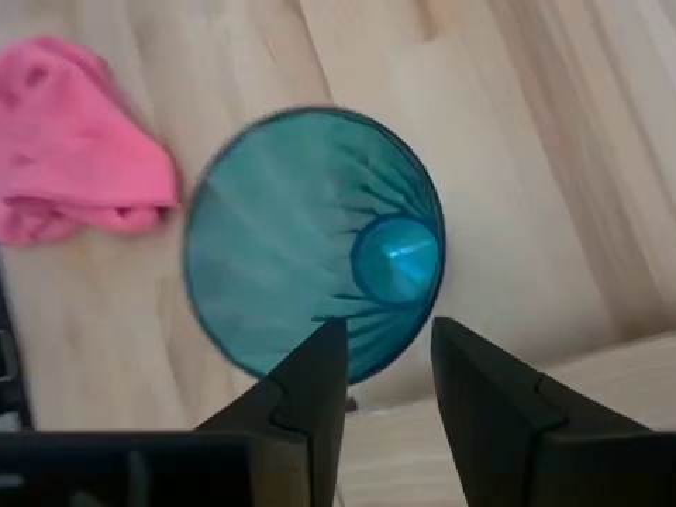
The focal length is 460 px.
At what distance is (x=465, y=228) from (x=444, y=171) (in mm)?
39

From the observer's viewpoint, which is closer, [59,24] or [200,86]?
[200,86]

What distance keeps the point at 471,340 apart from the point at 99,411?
14.39 inches

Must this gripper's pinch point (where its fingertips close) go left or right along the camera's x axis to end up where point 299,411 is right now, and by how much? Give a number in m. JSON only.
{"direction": "left", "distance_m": 0.020}

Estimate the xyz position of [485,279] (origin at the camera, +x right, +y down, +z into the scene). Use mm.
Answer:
(89, 16, 271)

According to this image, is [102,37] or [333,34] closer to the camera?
[333,34]

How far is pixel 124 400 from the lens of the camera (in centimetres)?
35.6

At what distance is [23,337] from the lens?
397 millimetres

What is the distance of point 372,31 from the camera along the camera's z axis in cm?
30.4

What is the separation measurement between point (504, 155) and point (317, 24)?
0.16 metres

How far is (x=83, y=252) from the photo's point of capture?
0.38 m

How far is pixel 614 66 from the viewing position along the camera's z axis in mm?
254

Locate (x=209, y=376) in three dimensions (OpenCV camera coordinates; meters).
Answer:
(-0.093, 0.089, 0.332)

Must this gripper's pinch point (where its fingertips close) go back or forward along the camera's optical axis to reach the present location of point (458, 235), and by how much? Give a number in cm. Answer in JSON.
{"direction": "forward", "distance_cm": 17.0}

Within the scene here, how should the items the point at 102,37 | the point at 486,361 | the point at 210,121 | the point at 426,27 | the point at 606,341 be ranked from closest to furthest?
the point at 486,361 → the point at 606,341 → the point at 426,27 → the point at 210,121 → the point at 102,37

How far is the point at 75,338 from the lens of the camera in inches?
14.85

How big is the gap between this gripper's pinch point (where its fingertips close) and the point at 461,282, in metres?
0.18

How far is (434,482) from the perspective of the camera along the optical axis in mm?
231

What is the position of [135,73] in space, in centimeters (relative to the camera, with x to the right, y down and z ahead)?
(-16.2, -14.4, 36.9)

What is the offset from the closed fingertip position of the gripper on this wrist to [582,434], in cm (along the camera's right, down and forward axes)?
(1.7, 0.3, -5.3)

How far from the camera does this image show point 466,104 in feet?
0.92

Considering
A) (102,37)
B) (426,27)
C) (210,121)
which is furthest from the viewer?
(102,37)

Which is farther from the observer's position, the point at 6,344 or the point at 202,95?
the point at 6,344

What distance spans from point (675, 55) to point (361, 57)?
183 millimetres

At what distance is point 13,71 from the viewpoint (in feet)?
1.21

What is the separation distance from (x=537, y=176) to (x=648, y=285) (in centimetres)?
8.5

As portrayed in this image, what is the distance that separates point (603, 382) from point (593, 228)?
0.09 m
